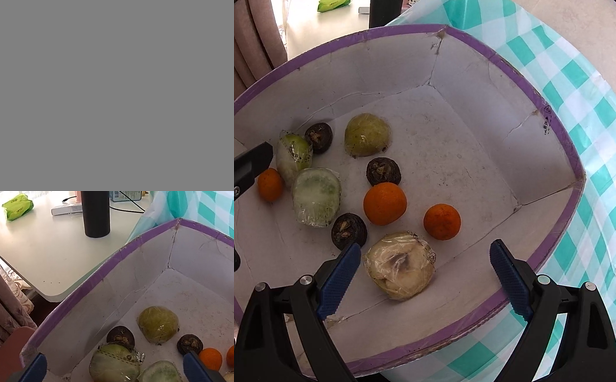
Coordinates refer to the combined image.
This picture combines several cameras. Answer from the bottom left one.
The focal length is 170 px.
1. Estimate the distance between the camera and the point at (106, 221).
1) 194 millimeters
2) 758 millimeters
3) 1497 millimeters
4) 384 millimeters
4
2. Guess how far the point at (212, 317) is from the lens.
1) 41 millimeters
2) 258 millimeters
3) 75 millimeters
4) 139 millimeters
2
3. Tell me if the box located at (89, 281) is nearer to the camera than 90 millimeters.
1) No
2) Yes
1
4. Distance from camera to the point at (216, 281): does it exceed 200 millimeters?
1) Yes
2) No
1
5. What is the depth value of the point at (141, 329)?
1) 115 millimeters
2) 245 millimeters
2
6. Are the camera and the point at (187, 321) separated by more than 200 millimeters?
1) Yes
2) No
1
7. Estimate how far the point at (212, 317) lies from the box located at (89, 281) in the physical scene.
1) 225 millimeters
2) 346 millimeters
1
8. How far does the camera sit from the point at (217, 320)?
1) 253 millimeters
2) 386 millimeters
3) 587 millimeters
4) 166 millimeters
1
